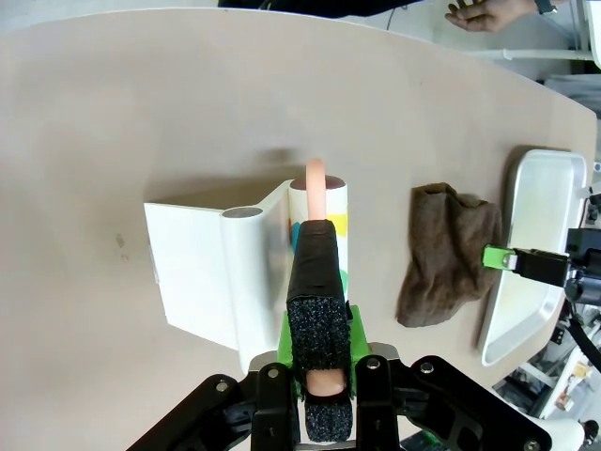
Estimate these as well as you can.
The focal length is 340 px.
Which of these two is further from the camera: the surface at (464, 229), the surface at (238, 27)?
The more distant is the surface at (464, 229).
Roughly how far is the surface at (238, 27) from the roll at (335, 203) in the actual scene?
15.2 centimeters
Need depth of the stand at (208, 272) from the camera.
Maybe 21.4 centimeters.
